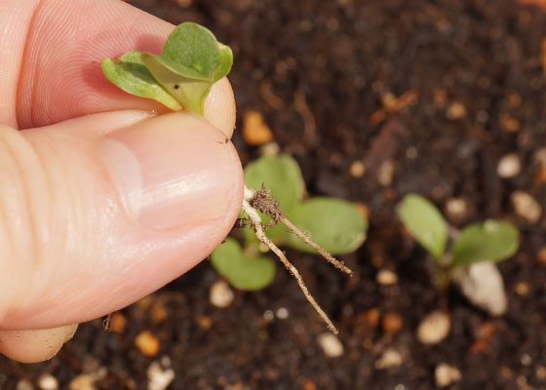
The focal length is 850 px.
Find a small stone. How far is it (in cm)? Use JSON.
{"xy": [483, 287], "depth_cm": 11.4}
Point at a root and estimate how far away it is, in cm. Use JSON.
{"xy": [278, 214], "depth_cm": 9.1}
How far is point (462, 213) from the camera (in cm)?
12.4
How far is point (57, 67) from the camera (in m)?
0.094
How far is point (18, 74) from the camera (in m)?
0.099
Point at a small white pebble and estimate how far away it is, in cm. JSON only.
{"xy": [434, 328], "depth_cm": 11.4}
